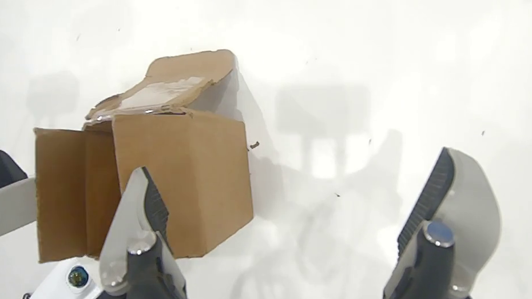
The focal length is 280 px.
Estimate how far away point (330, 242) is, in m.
0.21
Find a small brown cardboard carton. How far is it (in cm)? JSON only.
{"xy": [173, 151], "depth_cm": 14.5}
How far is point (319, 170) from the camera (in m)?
0.21
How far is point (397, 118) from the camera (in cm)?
20.3
